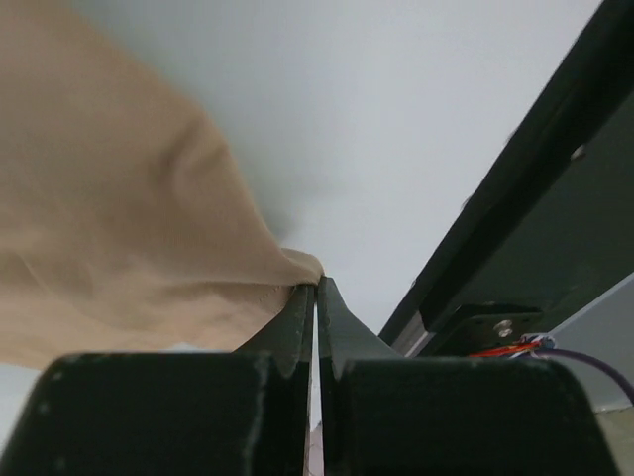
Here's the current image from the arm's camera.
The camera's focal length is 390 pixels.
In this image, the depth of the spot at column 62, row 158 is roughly 13.1 centimetres.
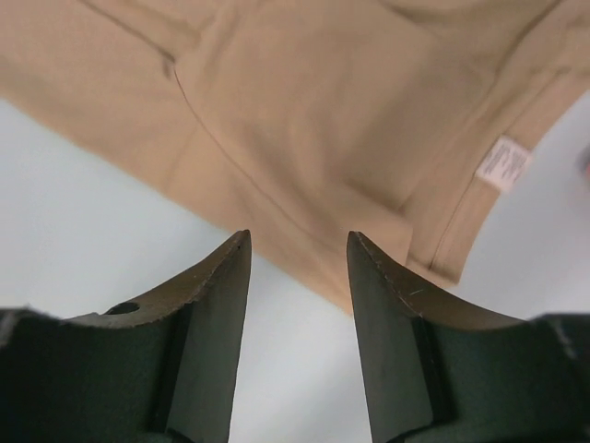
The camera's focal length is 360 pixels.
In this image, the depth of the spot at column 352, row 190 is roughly 25.7 centimetres.
